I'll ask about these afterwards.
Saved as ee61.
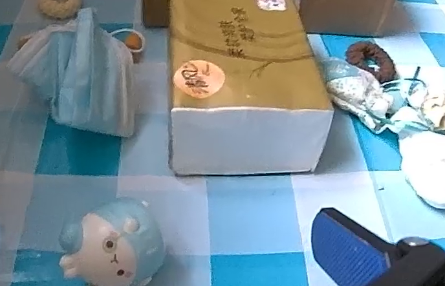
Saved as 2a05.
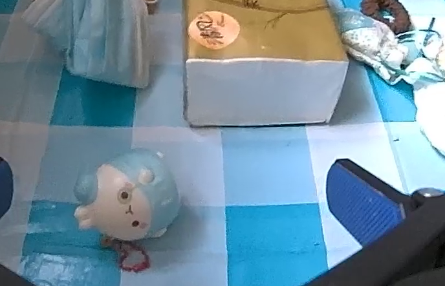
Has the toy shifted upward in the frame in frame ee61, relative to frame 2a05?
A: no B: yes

A

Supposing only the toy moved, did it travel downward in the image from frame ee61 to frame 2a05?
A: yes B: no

B

